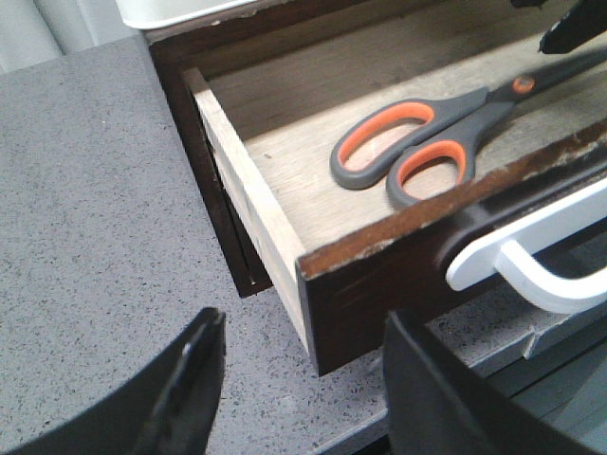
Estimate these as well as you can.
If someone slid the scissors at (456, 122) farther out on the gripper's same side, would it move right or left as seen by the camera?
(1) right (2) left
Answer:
(1)
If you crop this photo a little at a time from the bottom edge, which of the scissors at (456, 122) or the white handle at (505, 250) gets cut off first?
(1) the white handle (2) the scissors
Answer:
(1)
